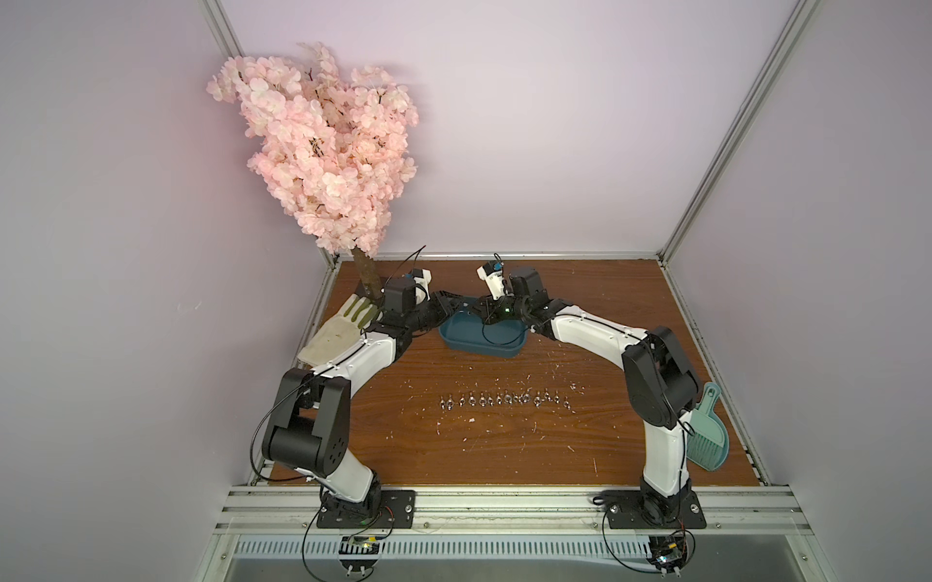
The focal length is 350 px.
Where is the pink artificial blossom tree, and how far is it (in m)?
(337, 155), 0.730 m
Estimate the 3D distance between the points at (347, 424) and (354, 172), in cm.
42.9
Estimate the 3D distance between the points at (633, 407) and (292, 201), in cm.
74.9
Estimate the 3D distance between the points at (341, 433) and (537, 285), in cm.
45.3
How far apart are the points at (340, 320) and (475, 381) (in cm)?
45.6
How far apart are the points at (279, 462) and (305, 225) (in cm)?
43.8
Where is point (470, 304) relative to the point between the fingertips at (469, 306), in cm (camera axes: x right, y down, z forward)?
0.1, -0.4, -1.0
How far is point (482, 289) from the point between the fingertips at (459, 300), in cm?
8.1
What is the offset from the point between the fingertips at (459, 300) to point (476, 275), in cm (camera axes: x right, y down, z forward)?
4.2, -6.3, -4.2
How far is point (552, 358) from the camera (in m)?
0.982
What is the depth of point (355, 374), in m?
0.533
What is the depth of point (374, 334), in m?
0.662
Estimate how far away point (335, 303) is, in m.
1.113
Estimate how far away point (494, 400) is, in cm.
89.9
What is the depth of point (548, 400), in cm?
89.3
